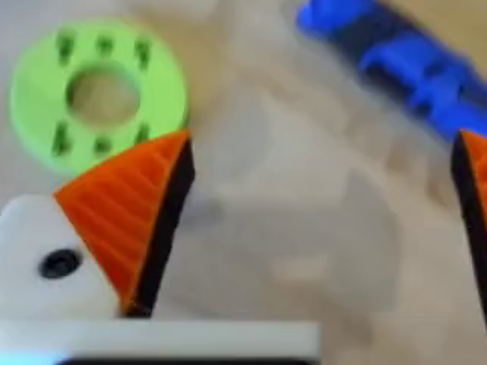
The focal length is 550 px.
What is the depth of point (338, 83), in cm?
36.5
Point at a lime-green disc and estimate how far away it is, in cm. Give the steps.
Position in the image: (100, 44)
Edges: (14, 125), (173, 54)
Apparent size = √((173 − 14)² + (125 − 54)²) = 174 px
Real size ≈ 8.8 cm
Distance from the camera = focal length × real size ÷ apparent size = 550 × 8.8 ÷ 174 = 27.8 cm
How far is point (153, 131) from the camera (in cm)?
29.8
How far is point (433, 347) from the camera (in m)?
0.353
